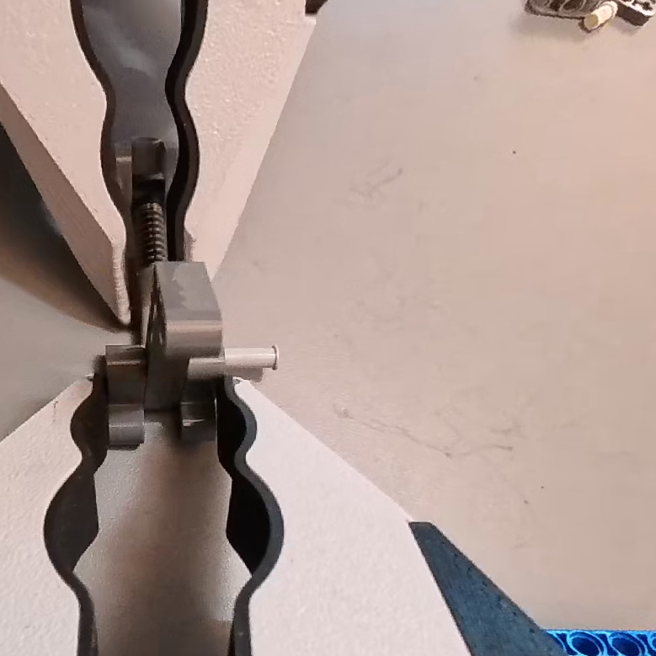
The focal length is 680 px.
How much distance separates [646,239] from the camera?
0.233 meters

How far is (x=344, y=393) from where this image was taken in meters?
0.173

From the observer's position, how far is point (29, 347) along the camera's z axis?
147 mm

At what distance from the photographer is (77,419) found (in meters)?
0.108

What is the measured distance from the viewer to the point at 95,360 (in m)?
0.151

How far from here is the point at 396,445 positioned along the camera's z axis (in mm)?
172
